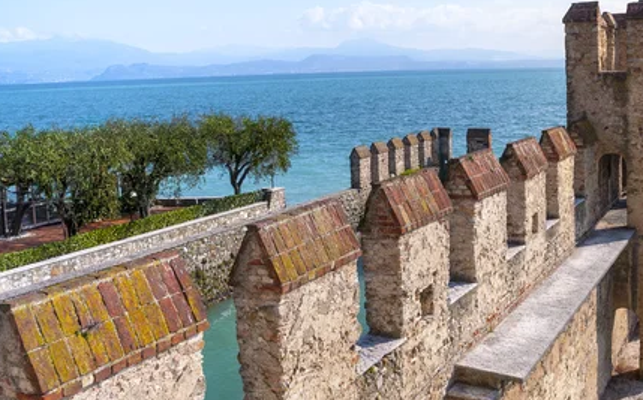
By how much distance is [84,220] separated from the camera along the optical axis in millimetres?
22874

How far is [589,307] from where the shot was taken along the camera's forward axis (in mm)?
10950

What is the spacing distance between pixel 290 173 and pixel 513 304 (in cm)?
4333

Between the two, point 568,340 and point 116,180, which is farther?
point 116,180

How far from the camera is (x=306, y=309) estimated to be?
5.02 meters

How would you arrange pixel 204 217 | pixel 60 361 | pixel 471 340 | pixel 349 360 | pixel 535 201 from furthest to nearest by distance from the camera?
1. pixel 204 217
2. pixel 535 201
3. pixel 471 340
4. pixel 349 360
5. pixel 60 361

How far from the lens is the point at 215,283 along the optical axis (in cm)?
2009

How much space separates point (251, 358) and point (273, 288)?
547 mm

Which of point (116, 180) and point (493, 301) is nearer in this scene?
point (493, 301)

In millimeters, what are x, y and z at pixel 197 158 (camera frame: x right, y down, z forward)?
(-4308, -1452, 27241)

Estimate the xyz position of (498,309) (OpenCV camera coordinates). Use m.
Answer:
(1.93, 1.20, 8.41)

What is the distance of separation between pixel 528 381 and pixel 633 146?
19.7 ft

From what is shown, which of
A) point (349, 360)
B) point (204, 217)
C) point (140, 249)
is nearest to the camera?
point (349, 360)

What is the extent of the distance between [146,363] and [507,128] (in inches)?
2963

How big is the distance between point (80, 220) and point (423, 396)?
59.7 feet

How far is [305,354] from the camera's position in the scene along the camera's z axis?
5023mm

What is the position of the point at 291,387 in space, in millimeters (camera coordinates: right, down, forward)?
(-190, 1189, 4925)

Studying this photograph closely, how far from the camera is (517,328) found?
8301 millimetres

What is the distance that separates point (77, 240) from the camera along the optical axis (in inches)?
718

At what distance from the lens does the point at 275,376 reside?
16.0 ft

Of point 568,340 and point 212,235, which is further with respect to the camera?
point 212,235

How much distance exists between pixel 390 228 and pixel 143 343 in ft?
8.57

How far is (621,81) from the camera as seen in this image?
12.6 meters
